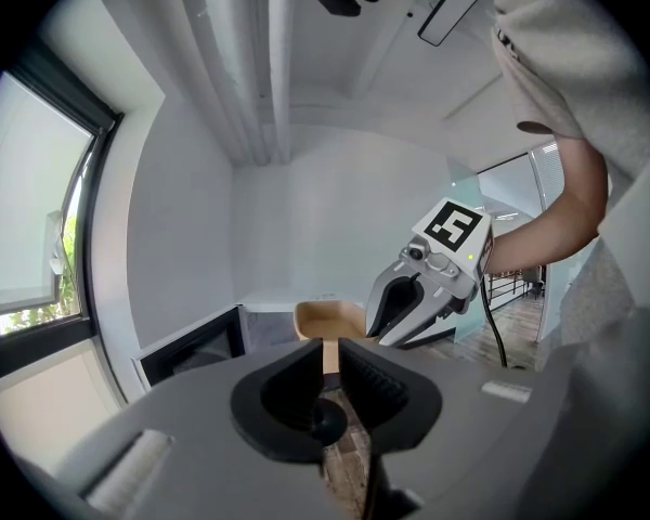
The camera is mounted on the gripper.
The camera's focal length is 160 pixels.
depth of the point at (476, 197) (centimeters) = 178
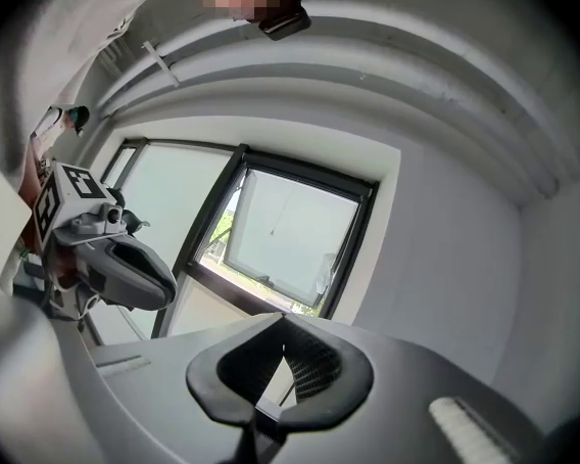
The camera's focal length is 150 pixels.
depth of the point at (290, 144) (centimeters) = 83
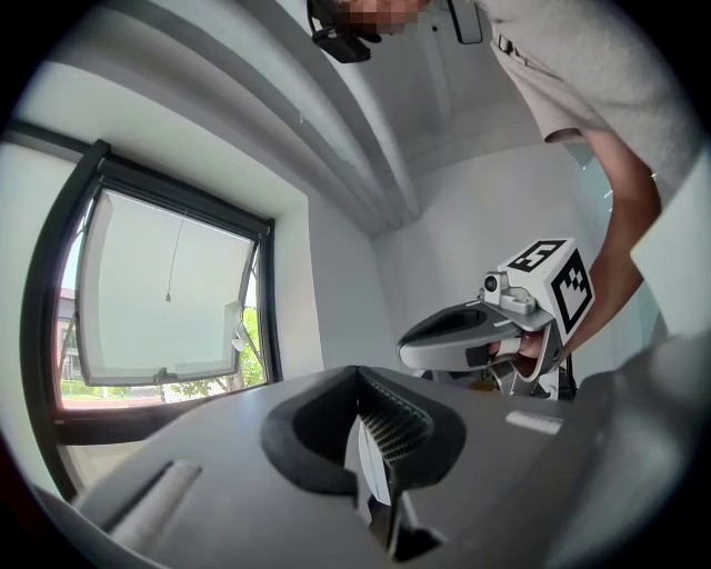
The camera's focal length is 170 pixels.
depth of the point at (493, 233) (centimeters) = 119
